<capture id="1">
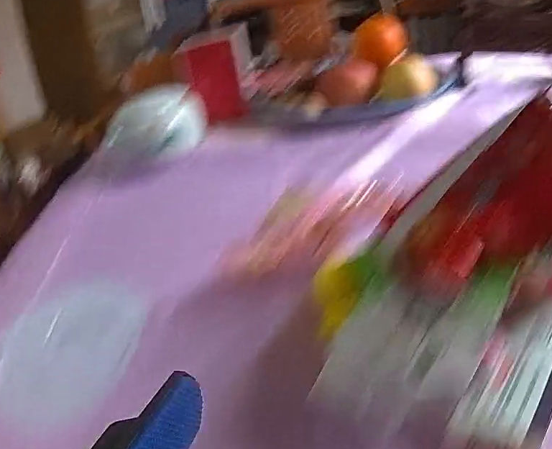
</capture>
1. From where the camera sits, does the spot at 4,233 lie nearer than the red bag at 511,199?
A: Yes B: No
B
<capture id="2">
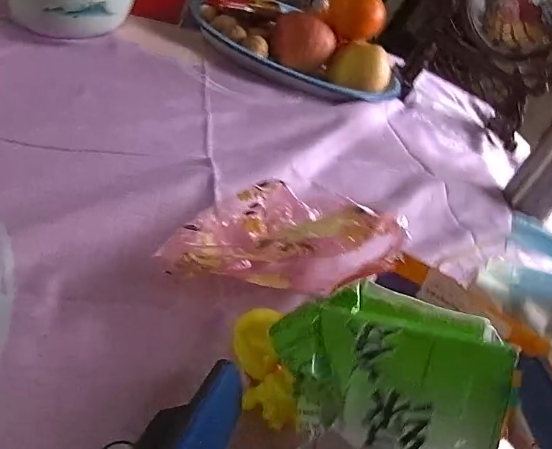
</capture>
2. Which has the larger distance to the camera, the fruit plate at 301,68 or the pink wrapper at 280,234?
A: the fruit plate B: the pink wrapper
A
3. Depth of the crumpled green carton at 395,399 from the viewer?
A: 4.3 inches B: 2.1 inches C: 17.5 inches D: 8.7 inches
A
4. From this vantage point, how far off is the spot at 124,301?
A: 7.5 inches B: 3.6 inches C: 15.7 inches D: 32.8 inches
A
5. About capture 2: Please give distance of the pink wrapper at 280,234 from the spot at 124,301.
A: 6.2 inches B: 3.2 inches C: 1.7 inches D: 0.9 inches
B
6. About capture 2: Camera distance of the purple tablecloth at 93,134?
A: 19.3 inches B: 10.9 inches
B
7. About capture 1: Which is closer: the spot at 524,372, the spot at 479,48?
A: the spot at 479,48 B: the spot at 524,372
B
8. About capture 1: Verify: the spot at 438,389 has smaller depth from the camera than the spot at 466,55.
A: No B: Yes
B
